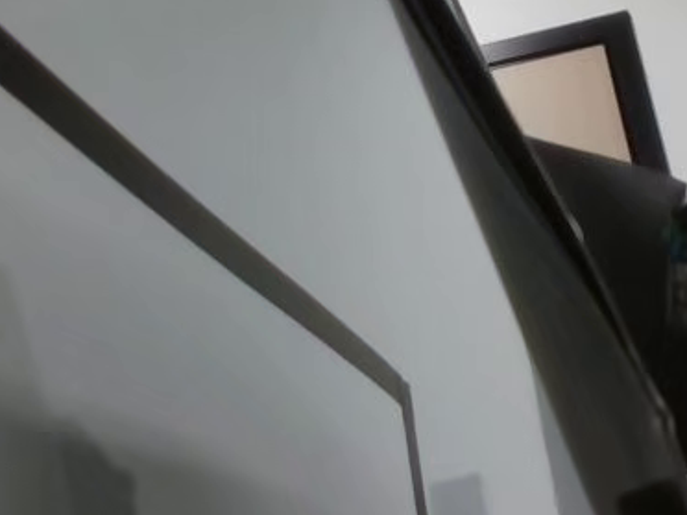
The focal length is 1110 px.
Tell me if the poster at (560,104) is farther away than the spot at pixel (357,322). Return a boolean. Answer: true
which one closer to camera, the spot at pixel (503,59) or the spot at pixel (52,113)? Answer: That's the spot at pixel (52,113).
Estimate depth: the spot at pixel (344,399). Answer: Around 408 mm.
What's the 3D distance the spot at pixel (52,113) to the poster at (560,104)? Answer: About 1687 mm apart.
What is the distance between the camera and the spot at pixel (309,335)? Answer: Estimated at 387 mm.
